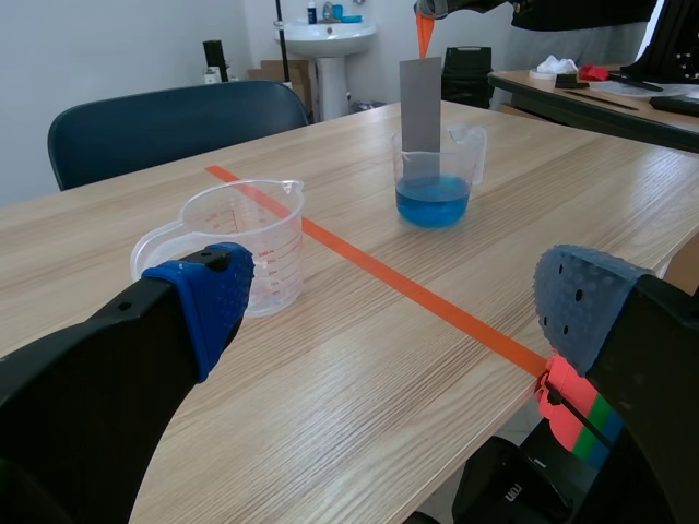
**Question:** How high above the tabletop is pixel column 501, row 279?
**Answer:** around 0.0 centimetres

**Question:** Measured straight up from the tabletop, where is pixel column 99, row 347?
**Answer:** around 17.7 centimetres

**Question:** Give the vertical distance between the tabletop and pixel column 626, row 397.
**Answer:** around 15.1 centimetres

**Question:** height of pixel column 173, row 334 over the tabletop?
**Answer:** around 16.4 centimetres

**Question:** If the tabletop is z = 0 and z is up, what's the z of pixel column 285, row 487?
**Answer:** around 0.0 centimetres

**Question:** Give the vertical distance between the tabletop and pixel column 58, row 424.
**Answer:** around 17.3 centimetres

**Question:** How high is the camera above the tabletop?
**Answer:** around 22.5 centimetres

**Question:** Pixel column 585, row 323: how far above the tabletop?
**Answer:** around 15.8 centimetres

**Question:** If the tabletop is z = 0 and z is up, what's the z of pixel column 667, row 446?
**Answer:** around 15.2 centimetres

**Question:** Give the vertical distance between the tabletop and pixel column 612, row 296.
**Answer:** around 16.9 centimetres

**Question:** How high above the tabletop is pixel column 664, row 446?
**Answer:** around 15.1 centimetres

